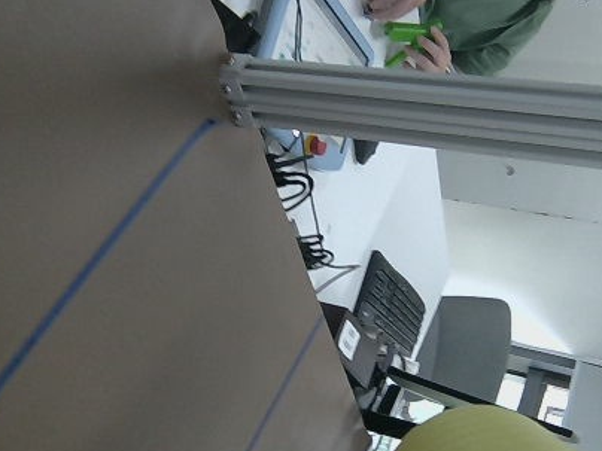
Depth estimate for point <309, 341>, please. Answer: ~32.4 inches
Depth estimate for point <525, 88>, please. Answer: ~21.5 inches
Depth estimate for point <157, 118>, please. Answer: ~22.2 inches
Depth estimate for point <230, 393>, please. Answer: ~27.4 inches
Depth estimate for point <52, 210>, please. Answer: ~19.3 inches
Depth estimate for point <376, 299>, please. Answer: ~47.2 inches
